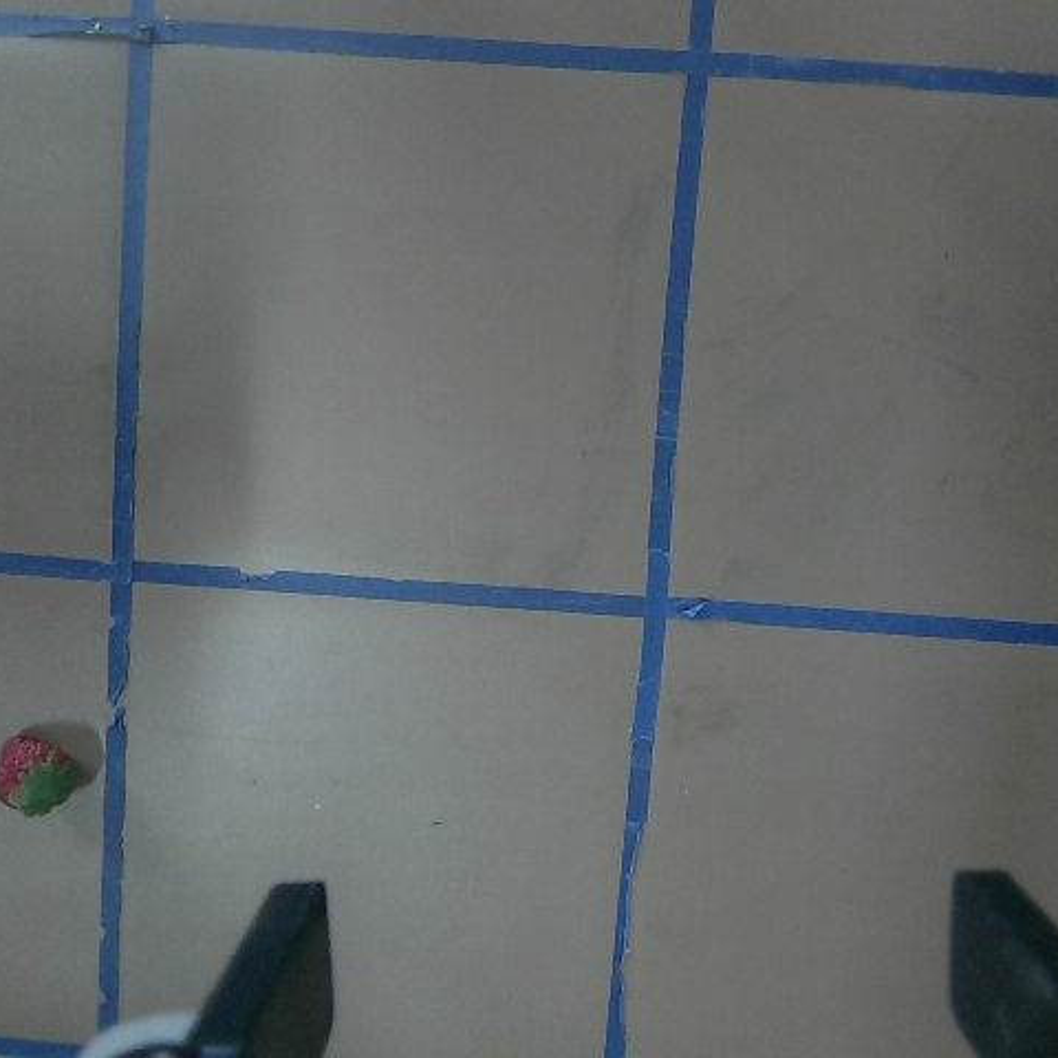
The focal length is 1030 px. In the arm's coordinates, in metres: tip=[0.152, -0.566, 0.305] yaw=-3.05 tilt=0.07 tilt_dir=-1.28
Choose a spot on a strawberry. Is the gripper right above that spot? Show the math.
Strawberry: pixel (36, 776)
Spot straight below the gripper: (600, 635)
Gap right in the picture ~ -0.251 m
Gap up in the picture ~ -0.056 m
Picture right, in the arm's axes = (cos(yaw), sin(yaw)) = (cos(-3.05), sin(-3.05)) = (-0.996, -0.091)
Picture up, in the arm's axes = (-sin(yaw), cos(yaw)) = (0.091, -0.996)
Move = gap right * picture right + gap up * picture up = -0.251 * (-0.996, -0.091) + (-0.056) * (0.091, -0.996) = (0.245, 0.079) m
New position = tip + move = (0.152, -0.566) + (0.245, 0.079) = (0.397, -0.487) m
Length of the move = sqrt(0.245**2 + 0.079**2) = 0.257 m
Lined up (within 0.02 m)? 0.257 >= 0.02, so no
